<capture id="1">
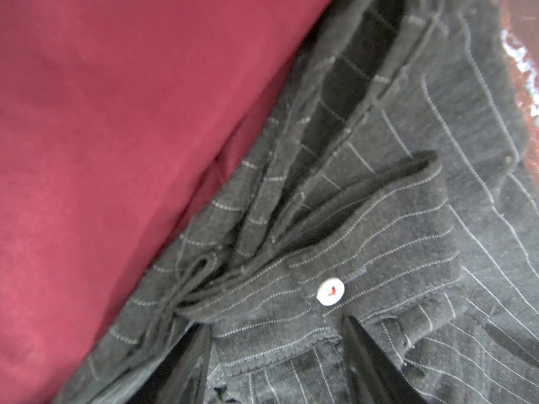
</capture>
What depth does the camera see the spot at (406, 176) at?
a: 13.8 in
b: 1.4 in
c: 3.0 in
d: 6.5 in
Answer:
c
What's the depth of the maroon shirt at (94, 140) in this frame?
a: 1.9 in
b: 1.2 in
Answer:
a
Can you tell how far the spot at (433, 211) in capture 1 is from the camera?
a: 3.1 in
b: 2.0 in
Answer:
a
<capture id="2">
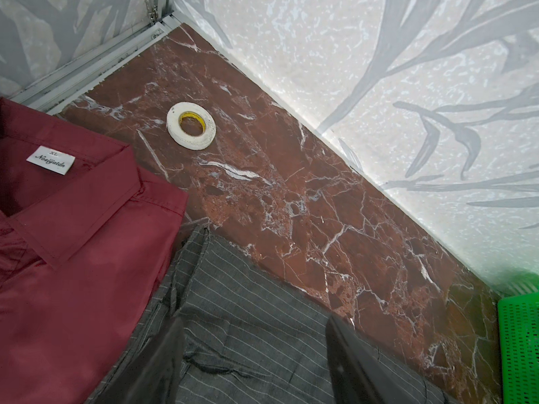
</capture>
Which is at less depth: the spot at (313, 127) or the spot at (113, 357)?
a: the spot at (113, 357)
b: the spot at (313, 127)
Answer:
a
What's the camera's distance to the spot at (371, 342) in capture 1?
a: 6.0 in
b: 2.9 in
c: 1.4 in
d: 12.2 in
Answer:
b
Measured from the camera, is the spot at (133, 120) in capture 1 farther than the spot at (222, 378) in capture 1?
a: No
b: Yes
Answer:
a
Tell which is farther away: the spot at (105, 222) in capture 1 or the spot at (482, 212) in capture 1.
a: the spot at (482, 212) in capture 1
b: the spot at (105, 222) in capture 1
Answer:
a
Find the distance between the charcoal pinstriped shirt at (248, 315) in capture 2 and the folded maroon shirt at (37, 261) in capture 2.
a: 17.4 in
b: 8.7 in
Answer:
b
